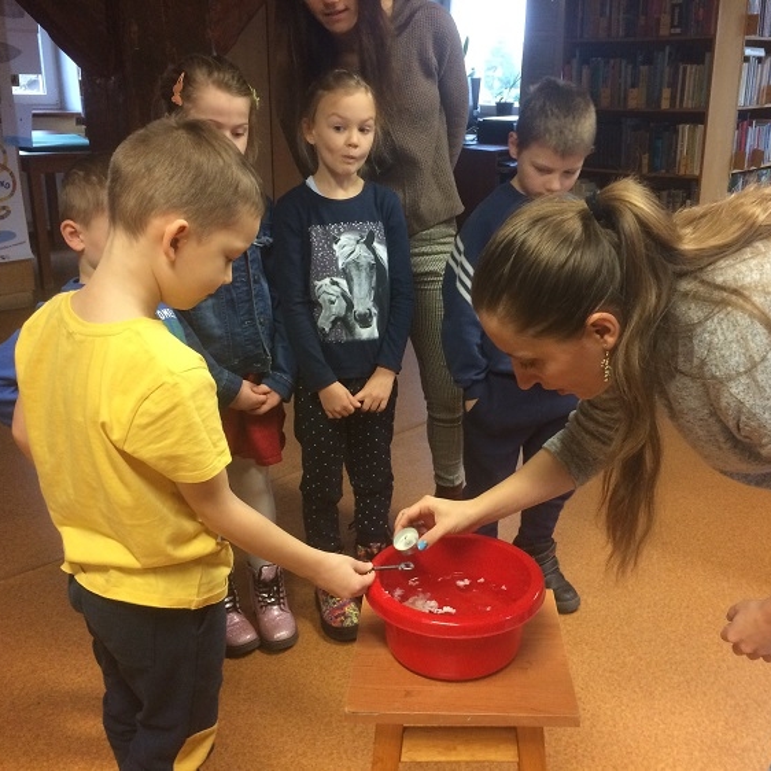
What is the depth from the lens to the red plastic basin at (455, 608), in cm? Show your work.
Edges: (366, 600), (544, 600)
Actual size across the view: about 25.5 cm
Size in pixels = 544 - 366 = 178 px
Focal length: about 860 px
Depth = focal length * actual size / size in pixels = 860 * 25.5 / 178 = 123.2 cm
